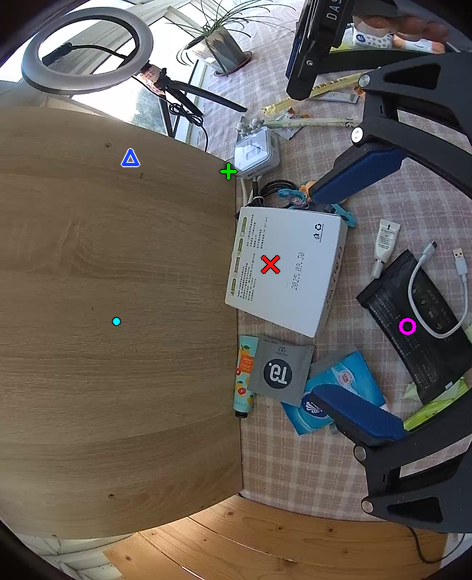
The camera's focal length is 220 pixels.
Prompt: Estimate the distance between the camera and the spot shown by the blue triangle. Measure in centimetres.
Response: The z-distance from the camera to the spot shown by the blue triangle is 21.2 centimeters.

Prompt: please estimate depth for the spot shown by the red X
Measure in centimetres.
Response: The camera is separated from the spot shown by the red X by 24.9 centimeters.

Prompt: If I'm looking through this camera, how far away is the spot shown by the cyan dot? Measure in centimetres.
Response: The estimated depth of the spot shown by the cyan dot from the camera is 19.5 centimeters.

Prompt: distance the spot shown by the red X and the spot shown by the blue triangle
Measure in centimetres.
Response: The distance from the spot shown by the red X to the spot shown by the blue triangle is 22.2 centimeters.

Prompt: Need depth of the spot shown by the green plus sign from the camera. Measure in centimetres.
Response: The camera sees the spot shown by the green plus sign at a depth of 32.5 centimeters.

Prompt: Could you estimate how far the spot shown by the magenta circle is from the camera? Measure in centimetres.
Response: The camera sees the spot shown by the magenta circle at a depth of 17.8 centimeters.

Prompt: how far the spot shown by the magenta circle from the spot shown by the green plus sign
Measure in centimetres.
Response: Going straight from the spot shown by the magenta circle to the spot shown by the green plus sign covers 33.2 centimeters.

